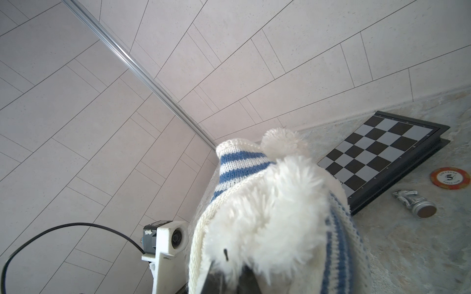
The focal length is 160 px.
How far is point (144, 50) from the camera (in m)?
0.64
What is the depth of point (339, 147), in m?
0.41
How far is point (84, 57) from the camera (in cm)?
61.8
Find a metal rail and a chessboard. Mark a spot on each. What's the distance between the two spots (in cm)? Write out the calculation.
Metal rail: pixel (165, 97), depth: about 77.1 cm
Chessboard: pixel (393, 142), depth: about 33.2 cm
Gap in the image plane: about 66.3 cm
Depth gap = 77.1 - 33.2 = 43.9 cm
Total distance = sqrt(gap in the image plane^2 + depth gap^2) = sqrt(66.3^2 + 43.9^2) = 79.5 cm
